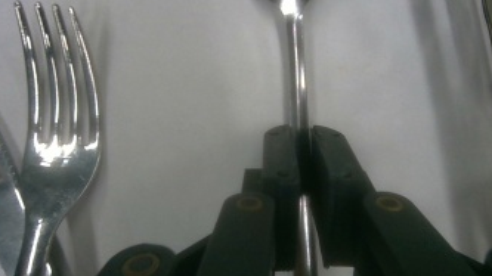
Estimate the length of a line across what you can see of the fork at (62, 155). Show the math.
Actual span ~ 2.4 cm
Edge pixels: (25, 154), (100, 156)
Span in the image = sqrt((100 - 25)**2 + (156 - 154)**2) = 75 px
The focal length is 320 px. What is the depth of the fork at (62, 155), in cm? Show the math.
Depth = focal length * actual span / span in the image = 320 * 2.4 / 75 = 10.2 cm
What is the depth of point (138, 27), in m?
0.108
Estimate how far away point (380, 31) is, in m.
0.113
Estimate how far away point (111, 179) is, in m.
0.109
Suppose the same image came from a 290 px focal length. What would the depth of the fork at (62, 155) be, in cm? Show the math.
Depth = focal length * actual span / span in the image = 290 * 2.4 / 75 = 9.3 cm
